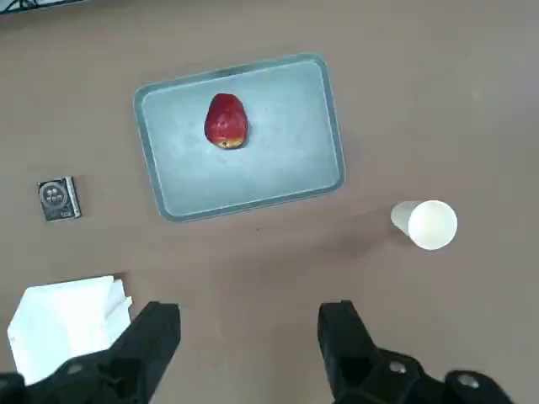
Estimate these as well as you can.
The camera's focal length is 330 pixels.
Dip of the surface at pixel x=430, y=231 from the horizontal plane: 2°
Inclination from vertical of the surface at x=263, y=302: 90°
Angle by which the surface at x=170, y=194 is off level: 1°
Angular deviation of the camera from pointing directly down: 6°
